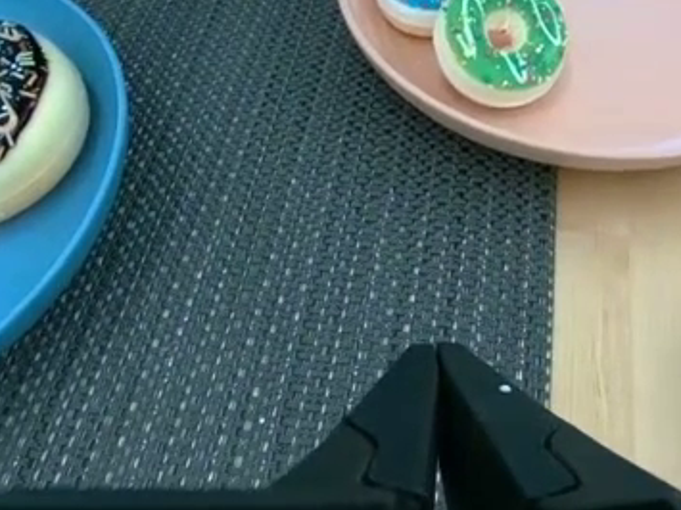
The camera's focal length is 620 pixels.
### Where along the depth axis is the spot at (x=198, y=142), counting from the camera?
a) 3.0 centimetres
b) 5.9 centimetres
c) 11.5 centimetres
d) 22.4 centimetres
d

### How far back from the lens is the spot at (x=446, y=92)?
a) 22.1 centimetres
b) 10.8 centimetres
a

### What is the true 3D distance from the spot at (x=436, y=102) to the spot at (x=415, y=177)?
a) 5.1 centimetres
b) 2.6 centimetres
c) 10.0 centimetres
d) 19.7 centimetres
b

